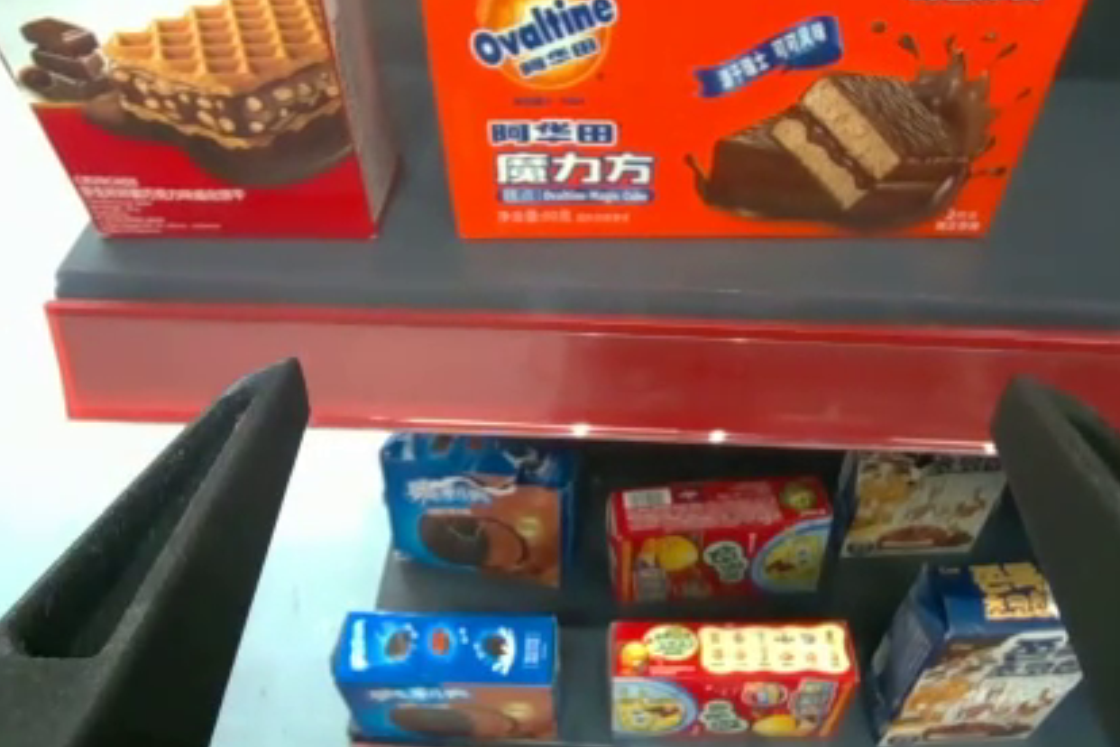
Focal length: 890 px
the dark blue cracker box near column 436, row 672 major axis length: 5 inches
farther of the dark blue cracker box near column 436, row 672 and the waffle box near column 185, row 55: The dark blue cracker box
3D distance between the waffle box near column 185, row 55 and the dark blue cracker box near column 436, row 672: 15 inches
